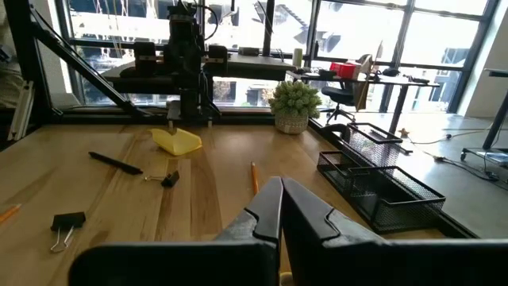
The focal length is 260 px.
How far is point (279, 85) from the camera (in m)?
0.706
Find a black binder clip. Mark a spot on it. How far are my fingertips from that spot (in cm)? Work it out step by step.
Where the fingertips would meet: pixel (284, 187), depth ~ 10.9 cm
Black binder clip: pixel (67, 222), depth ~ 32.5 cm
Forward = object depth - fingertip depth = 32.5 - 10.9 = 21.6 cm
Right of the fingertips ~ -25.5 cm
Down from the fingertips ~ 8.2 cm
Distance = sqrt(forward**2 + right**2 + down**2) = sqrt(21.6**2 + (-25.5)**2 + 8.2**2) = 34.4 cm
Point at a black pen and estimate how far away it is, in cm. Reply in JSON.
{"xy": [129, 169], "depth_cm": 46.8}
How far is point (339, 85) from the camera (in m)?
3.326
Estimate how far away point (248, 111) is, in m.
0.839
